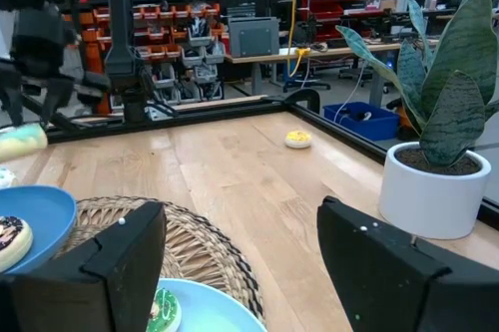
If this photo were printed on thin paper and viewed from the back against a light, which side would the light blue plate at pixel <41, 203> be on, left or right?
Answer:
Right
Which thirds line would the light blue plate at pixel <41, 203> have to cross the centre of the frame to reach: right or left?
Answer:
Right
